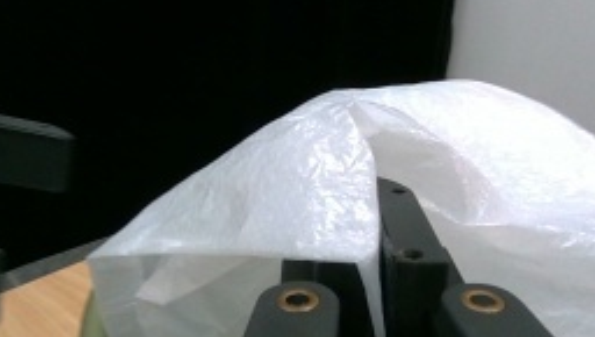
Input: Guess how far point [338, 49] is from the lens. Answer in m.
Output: Around 1.6 m.
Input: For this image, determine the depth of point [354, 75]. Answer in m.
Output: Around 1.6 m.
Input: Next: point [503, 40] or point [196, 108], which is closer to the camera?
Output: Point [196, 108].
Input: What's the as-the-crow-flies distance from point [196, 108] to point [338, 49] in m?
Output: Around 0.5 m.
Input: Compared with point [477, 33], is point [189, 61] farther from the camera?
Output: No.
